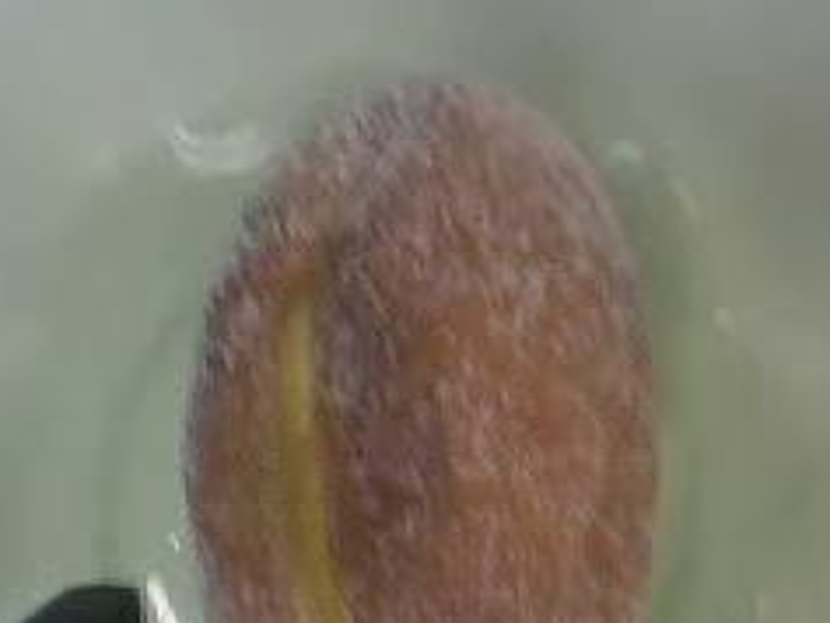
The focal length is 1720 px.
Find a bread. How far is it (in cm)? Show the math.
Position in the image: (422, 397)
Edges: (190, 486), (653, 486)
Span in the image = 653 - 190 = 463 px
Actual span ≈ 5.7 cm
Depth = focal length * actual span / span in the image = 1720 * 5.7 / 463 = 21.2 cm
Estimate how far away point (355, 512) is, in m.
0.207
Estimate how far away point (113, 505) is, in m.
0.264
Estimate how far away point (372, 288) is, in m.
0.213
